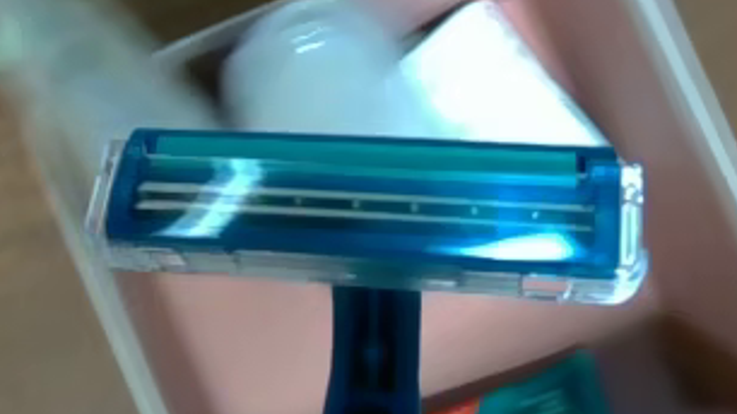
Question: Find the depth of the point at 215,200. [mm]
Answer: 78 millimetres

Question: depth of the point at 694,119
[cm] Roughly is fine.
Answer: 25 centimetres

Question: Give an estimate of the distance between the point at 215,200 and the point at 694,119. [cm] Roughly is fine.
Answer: 21 centimetres

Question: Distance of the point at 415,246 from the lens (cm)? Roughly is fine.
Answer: 7 centimetres

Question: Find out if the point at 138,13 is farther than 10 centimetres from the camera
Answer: yes

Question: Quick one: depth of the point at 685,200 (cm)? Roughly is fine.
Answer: 28 centimetres

